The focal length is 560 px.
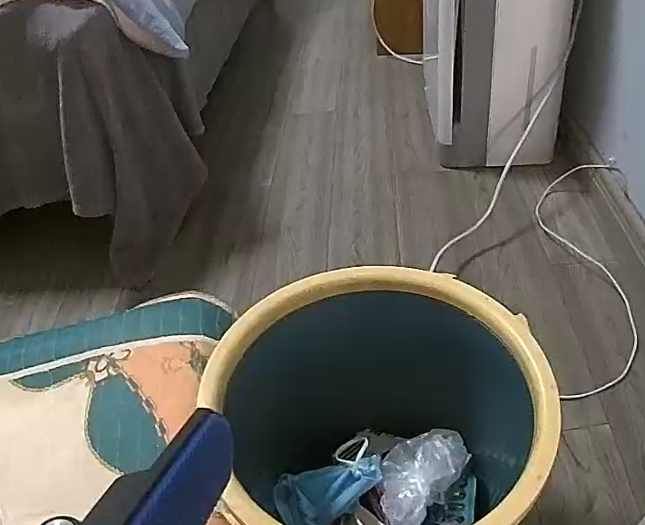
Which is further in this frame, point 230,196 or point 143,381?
point 230,196

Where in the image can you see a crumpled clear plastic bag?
[423, 468]

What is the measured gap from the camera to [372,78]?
1454mm

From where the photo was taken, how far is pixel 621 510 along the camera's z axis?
515mm

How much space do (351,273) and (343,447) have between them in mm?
203

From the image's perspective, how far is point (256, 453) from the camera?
0.447m

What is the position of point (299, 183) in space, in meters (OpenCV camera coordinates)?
(-0.047, -0.155, 1.096)

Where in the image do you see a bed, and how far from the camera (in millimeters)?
[10, 32], 724 millimeters

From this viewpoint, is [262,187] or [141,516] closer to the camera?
[141,516]

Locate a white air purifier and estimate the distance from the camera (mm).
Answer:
(500, 14), 859 mm

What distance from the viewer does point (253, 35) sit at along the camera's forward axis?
184.4cm

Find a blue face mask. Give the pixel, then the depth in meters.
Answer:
[318,490], 0.475 meters

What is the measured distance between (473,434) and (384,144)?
0.787 metres

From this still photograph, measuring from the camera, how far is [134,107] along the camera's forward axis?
0.836 m

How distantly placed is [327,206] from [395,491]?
2.136 ft

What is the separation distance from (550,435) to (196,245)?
76.3cm

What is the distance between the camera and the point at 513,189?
3.272 ft

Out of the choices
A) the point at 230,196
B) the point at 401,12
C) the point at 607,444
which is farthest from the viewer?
the point at 401,12

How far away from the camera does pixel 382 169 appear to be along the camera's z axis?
43.28 inches

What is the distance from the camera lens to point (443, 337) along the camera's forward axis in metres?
0.473

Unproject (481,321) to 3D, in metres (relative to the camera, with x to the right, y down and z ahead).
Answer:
(0.127, 0.048, 0.436)
